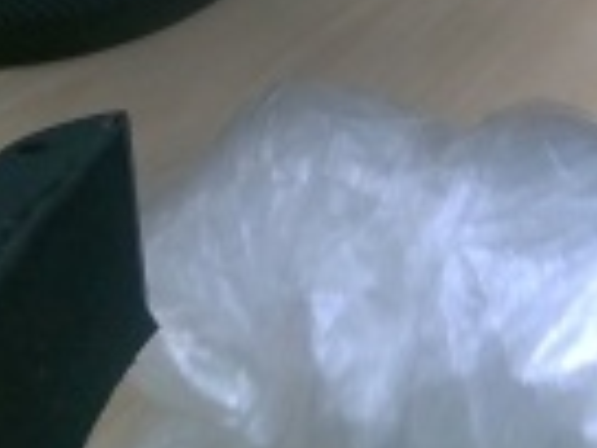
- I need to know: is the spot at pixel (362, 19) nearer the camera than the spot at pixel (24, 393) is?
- no
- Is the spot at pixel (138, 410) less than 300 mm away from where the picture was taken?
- yes
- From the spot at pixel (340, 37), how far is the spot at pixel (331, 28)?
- 4 mm
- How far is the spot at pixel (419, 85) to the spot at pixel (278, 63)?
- 38 mm
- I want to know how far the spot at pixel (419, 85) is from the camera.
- 255 mm
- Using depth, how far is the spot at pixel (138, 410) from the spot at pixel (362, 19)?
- 128 mm
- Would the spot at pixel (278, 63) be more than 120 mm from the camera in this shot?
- yes
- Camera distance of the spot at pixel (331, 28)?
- 265 mm
